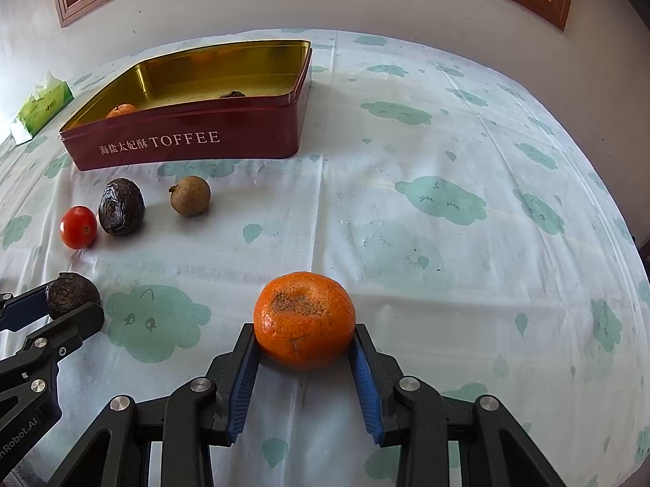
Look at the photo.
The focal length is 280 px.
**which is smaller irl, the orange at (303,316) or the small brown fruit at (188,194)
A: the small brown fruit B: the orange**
A

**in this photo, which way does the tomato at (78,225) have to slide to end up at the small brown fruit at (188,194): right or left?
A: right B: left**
A

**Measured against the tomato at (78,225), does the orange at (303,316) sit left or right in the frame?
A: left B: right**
B

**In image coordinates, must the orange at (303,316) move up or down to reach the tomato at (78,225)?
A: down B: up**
B

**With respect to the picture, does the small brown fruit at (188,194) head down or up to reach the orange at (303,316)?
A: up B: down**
B

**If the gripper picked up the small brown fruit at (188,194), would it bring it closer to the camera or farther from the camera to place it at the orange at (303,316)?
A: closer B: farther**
A

